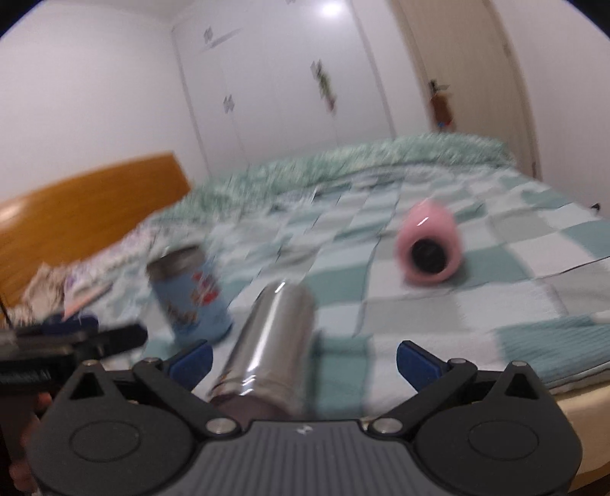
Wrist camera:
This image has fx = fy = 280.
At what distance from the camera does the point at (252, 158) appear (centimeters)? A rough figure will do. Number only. 237
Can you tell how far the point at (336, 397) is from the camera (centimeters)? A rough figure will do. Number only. 20
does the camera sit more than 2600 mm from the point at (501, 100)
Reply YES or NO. NO
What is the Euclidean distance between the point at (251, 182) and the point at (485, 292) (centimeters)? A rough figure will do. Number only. 127
